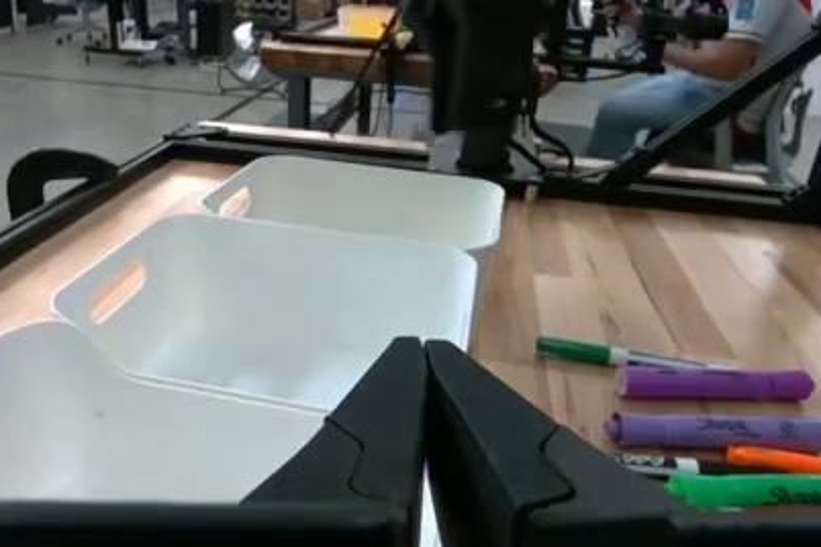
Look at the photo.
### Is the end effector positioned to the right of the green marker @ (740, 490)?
no

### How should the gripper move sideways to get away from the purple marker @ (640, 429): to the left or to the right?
left

